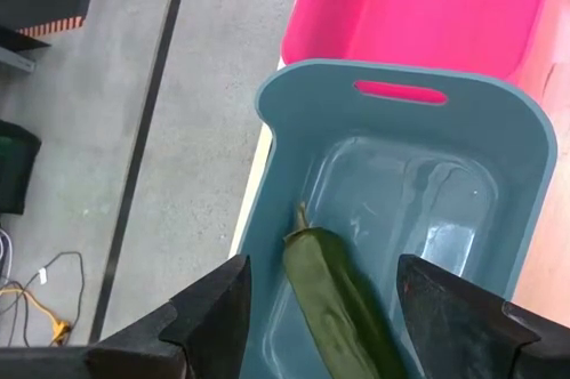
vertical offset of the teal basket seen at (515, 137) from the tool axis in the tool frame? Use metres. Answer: 0.030 metres up.
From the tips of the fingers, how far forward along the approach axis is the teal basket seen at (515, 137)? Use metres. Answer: 0.064 metres.
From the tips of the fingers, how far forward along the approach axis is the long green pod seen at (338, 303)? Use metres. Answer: 0.083 metres.
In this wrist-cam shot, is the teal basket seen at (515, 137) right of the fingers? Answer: Yes.
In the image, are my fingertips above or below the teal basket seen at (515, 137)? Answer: Below.
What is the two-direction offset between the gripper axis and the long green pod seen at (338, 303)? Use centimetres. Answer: 1.7 centimetres right and 6.7 centimetres down.
